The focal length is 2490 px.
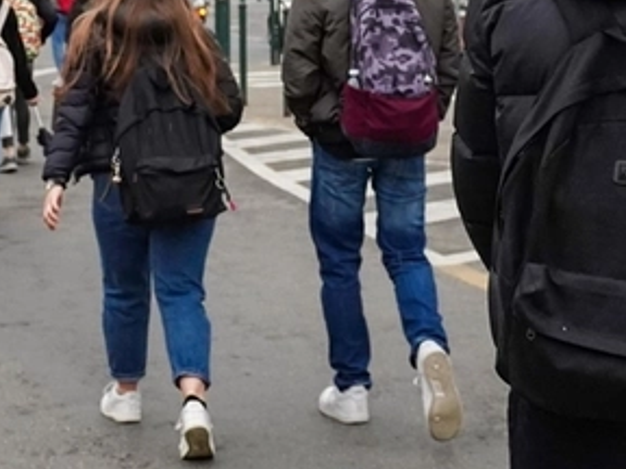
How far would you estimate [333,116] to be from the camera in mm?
7714

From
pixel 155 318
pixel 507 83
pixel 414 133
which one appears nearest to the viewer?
pixel 507 83

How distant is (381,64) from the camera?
24.8 ft

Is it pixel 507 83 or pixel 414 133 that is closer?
pixel 507 83

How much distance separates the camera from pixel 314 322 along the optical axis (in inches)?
416

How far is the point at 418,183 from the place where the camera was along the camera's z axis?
26.0 ft

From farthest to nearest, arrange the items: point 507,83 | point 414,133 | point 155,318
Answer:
1. point 155,318
2. point 414,133
3. point 507,83

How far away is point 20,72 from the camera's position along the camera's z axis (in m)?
15.9

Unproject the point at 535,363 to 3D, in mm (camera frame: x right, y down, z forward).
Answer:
(321, 187, 3607)

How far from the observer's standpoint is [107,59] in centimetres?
769

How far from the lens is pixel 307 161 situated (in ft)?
62.0

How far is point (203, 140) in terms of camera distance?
7627mm

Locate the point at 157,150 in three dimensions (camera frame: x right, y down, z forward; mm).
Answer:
(-472, -254, 7554)

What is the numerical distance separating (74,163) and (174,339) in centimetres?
65

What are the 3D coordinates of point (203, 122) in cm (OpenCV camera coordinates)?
(-34, -34, 766)

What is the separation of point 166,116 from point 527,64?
4.05 meters

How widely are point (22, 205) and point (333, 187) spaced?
315 inches

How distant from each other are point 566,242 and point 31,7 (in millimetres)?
13265

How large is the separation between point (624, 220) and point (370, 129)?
4072mm

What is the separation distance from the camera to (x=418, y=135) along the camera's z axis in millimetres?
7690

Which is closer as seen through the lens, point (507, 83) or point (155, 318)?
point (507, 83)

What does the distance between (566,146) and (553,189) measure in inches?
2.6
